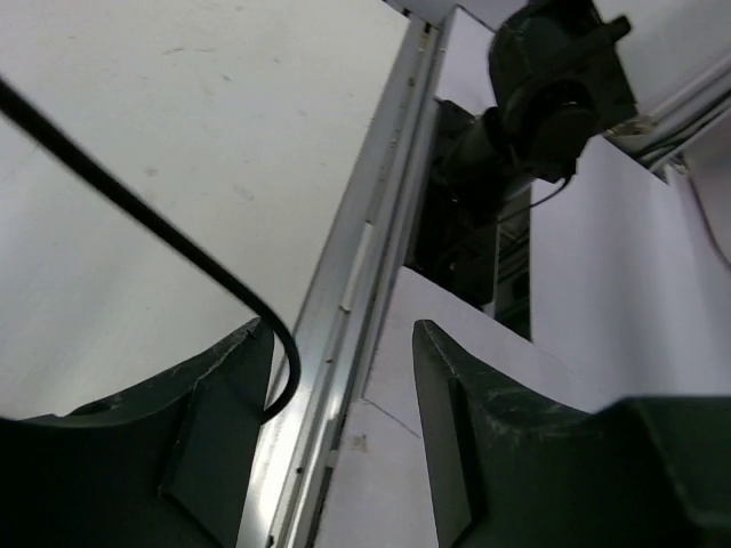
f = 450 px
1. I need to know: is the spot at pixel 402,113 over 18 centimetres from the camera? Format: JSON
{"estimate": true}
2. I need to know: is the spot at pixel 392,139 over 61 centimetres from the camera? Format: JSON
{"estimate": false}
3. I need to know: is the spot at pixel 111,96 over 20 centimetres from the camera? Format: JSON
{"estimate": true}
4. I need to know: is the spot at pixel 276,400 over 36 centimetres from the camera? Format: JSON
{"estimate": false}
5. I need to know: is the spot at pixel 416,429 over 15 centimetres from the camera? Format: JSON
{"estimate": true}
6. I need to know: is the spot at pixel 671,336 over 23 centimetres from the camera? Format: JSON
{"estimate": true}
